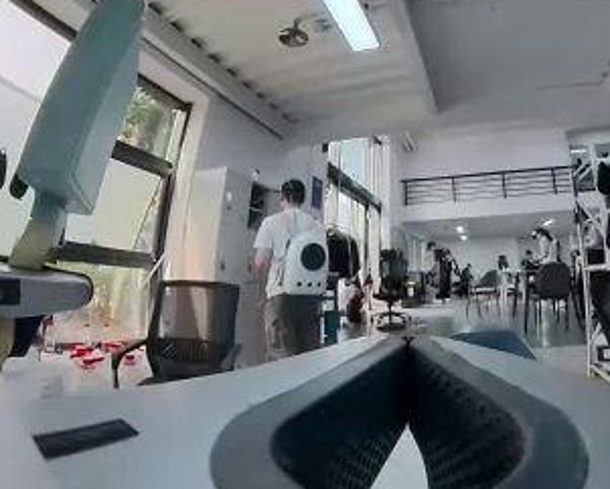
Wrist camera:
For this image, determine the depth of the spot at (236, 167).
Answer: 322.0 cm
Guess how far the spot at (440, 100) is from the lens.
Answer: 282.0 cm
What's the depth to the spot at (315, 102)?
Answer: 332.8 cm
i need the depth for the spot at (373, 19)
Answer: 190.8 cm
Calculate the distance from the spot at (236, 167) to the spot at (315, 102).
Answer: 115.3 cm
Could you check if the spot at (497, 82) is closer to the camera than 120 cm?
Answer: no
